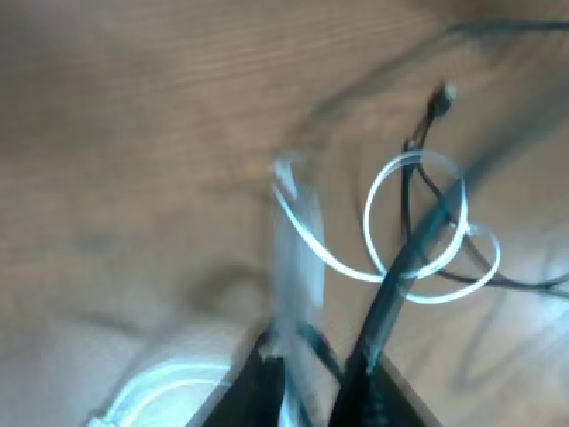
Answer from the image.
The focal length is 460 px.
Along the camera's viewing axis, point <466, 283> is forty centimetres out.
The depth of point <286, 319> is thirty-two centimetres.
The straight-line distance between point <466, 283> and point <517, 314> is seven centimetres.
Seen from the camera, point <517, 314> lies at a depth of forty-two centimetres.
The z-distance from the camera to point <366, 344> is thirty-five centimetres.
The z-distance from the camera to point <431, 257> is thirty-eight centimetres.
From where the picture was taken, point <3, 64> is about twenty-seven centimetres away.
